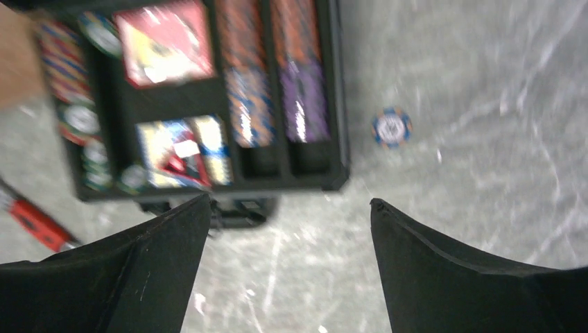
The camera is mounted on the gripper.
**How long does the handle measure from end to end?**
9.8 centimeters

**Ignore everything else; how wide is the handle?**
3.3 centimeters

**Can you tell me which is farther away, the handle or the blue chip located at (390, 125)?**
The handle

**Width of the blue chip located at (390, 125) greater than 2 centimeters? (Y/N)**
Y

